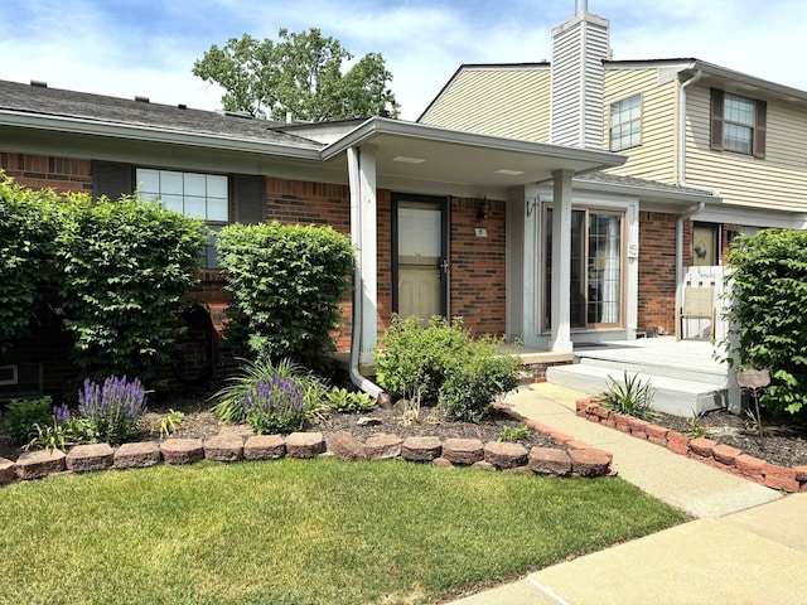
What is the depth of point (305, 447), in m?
3.986
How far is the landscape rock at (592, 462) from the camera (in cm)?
379.3
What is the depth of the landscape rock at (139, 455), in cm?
374.2
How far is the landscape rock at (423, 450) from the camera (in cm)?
395.7
